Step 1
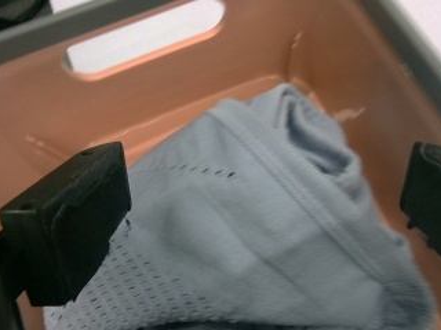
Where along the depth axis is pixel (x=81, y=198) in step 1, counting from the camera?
72mm.
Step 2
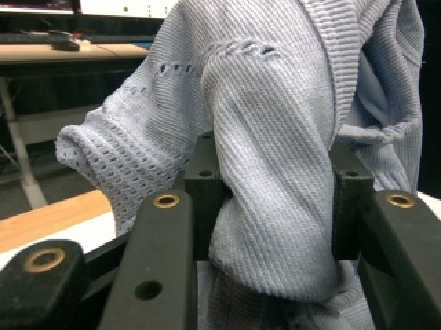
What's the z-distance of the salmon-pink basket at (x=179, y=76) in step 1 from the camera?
192mm.
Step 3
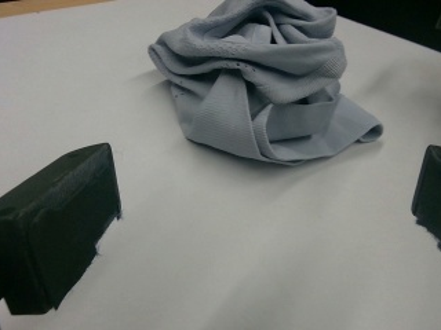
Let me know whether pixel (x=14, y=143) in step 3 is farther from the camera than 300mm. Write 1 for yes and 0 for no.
0
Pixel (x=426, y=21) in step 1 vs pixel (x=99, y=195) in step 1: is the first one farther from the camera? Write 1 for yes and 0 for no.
1
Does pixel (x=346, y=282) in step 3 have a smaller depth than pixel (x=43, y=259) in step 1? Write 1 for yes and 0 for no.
0
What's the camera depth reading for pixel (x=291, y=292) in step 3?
157mm.
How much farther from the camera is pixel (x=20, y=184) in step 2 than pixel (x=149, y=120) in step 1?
1553mm.
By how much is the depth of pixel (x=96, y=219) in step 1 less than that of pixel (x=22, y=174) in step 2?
1603mm.
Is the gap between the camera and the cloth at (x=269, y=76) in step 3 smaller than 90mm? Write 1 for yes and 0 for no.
0
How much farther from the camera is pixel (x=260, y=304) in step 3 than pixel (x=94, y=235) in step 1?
74mm.
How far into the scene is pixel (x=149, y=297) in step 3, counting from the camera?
149mm.
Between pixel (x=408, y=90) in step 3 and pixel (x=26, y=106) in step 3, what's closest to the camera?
Pixel (x=26, y=106) in step 3.
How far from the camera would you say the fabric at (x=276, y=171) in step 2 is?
81mm.
